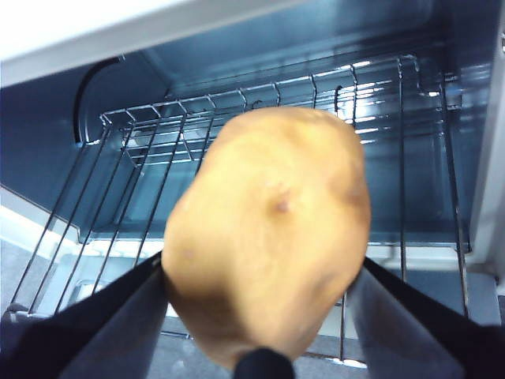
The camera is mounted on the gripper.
**In the real world, how wide is the tan potato near column 267, row 230?
a: 0.032 metres b: 0.052 metres c: 0.086 metres d: 0.019 metres**
b

**Report the longest visible dimension of the tan potato near column 267, row 230.
a: 0.076 metres b: 0.152 metres**
a

**what is distance of the tan potato near column 267, row 230 to the camera
a: 0.147 metres b: 0.089 metres**
b

